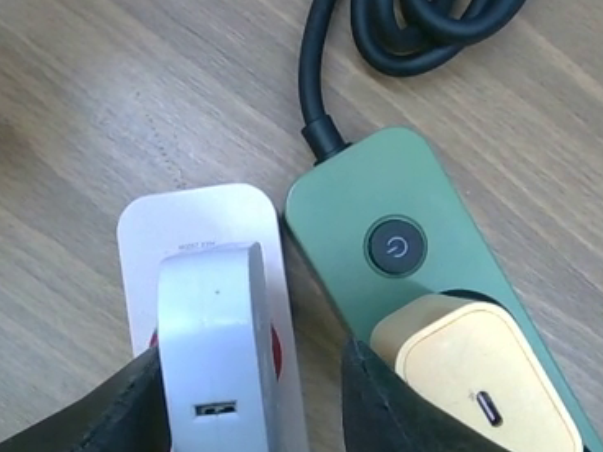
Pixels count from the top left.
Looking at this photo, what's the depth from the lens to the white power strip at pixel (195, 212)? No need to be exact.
18 cm
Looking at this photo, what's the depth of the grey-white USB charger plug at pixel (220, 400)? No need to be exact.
11 cm
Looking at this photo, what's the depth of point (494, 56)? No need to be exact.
22 cm
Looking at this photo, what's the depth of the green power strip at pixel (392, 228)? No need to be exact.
18 cm
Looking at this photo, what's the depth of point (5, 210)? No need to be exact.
21 cm
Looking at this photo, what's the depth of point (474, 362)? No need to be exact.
13 cm
